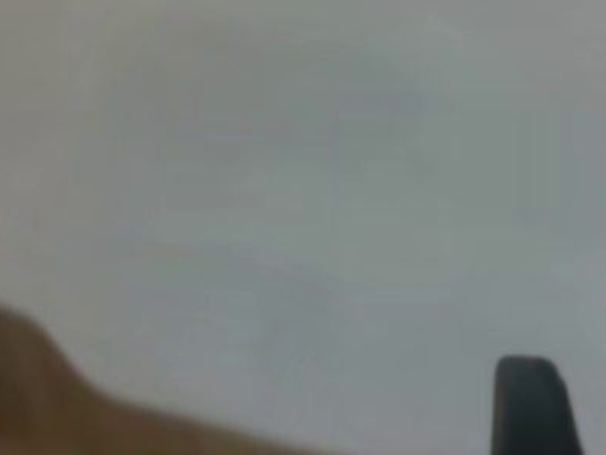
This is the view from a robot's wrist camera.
The depth of the spot at pixel column 316, row 330 is 42.6 cm.
The depth of the spot at pixel column 221, row 316 is 43.0 cm.
As the crow flies, the spot at pixel column 221, row 316 to the spot at pixel column 451, row 216 is 11.6 cm.
The spot at pixel column 464, row 141 appears at a camera distance of 45.0 cm.
The scene depth at the spot at pixel column 591, row 80 is 45.6 cm.
